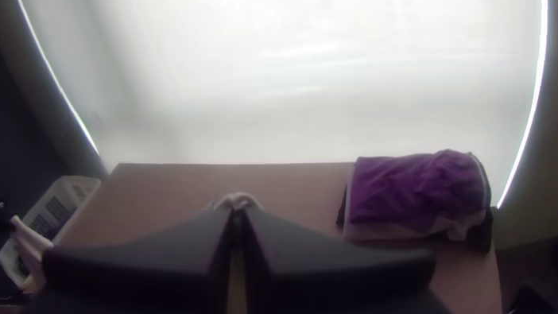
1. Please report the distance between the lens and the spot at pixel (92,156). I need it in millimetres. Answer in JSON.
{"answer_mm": 1281}
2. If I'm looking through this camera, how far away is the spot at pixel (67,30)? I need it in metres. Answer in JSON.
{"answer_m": 0.756}
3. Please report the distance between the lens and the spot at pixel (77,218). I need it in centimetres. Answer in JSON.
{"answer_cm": 75.9}
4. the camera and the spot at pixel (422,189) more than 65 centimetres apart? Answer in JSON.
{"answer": false}
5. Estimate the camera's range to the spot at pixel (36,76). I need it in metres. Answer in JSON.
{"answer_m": 0.985}
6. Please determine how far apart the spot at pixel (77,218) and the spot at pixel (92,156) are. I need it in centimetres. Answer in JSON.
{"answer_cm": 66.2}
